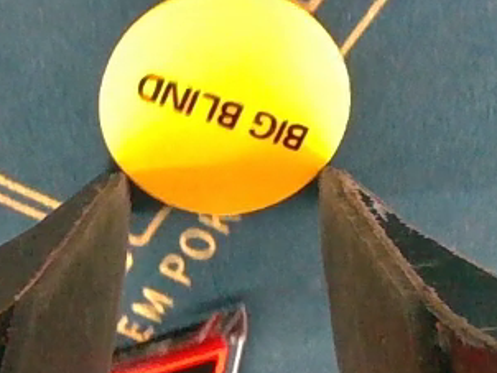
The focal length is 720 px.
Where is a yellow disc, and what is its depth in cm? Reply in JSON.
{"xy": [224, 84], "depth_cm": 13.1}
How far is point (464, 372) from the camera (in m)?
0.062
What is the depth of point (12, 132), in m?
0.142
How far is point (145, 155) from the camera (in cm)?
13.7
